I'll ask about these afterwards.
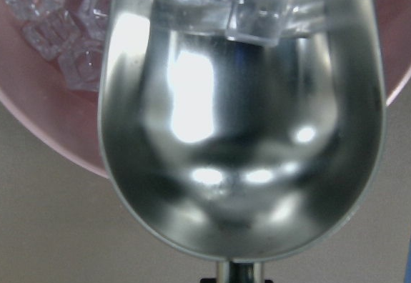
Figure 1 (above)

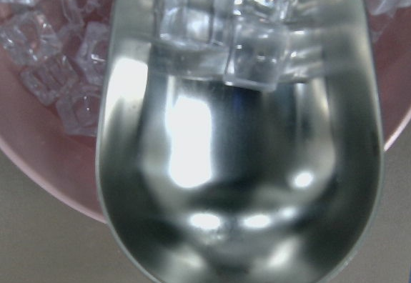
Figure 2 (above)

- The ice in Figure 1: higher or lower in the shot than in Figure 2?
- Higher.
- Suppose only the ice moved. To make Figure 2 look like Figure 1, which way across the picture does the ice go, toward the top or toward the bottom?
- Toward the top.
